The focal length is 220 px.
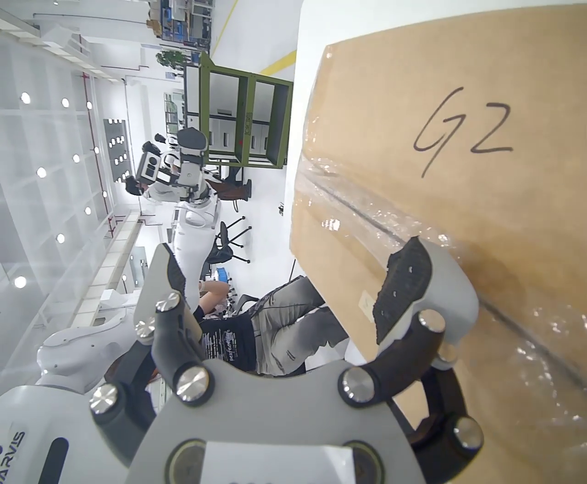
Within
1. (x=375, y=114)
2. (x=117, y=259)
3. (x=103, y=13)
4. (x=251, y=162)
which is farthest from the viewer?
(x=117, y=259)

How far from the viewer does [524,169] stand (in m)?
0.08

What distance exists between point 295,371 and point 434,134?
1.14 m

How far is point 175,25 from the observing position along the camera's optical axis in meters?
3.97

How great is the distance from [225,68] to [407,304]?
69.49 inches

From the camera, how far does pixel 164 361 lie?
0.06 m

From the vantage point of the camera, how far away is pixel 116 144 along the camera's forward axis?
17.457 ft

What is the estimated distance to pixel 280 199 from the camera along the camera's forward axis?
7.678 ft

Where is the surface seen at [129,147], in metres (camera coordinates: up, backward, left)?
(2.138, -5.355, 4.096)

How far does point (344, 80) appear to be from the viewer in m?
0.18

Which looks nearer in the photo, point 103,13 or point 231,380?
point 231,380

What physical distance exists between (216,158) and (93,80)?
6188mm

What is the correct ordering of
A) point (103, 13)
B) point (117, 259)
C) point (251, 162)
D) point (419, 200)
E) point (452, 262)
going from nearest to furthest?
point (452, 262)
point (419, 200)
point (251, 162)
point (103, 13)
point (117, 259)

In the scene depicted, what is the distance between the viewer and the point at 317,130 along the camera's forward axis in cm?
21.6

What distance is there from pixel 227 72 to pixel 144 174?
52.01 inches

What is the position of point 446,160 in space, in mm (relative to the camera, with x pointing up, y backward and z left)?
(37, -110, -81)

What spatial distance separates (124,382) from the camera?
0.215ft

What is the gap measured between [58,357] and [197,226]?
1.268 feet

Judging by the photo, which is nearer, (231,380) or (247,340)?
(231,380)

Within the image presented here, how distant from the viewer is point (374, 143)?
0.15 meters

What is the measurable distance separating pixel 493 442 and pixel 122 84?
7429mm

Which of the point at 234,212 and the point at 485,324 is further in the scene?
the point at 234,212

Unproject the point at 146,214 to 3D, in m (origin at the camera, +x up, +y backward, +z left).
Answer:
(0.450, -5.632, 3.775)
